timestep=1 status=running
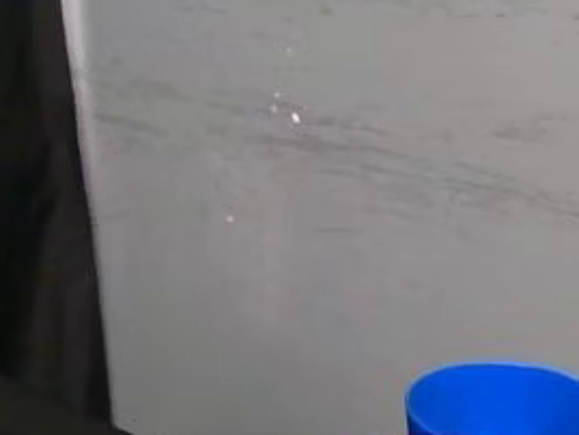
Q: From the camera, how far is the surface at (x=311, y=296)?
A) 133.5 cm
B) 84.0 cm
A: B)
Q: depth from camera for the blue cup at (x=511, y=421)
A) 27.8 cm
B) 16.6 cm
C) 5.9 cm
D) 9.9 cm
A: A)
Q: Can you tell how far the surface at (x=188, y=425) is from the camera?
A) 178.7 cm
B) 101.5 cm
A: B)
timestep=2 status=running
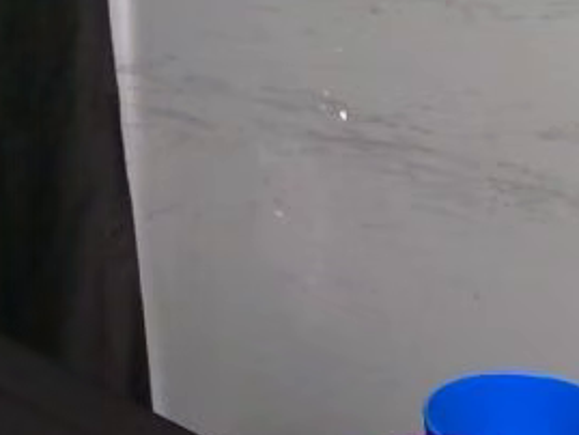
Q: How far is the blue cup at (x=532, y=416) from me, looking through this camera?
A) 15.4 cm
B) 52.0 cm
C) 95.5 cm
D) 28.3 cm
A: D)
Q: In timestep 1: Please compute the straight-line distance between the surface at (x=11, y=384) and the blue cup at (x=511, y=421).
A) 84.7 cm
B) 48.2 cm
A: B)
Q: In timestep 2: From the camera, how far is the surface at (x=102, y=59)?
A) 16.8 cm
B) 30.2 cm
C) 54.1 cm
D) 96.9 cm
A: D)
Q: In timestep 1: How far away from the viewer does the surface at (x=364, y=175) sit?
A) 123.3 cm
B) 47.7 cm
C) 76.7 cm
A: C)
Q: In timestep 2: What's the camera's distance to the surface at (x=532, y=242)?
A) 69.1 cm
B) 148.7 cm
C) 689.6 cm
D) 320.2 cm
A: A)
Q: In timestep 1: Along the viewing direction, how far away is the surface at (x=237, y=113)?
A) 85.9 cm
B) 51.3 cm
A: A)
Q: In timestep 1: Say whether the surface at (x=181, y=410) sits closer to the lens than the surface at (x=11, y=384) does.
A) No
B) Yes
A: A)
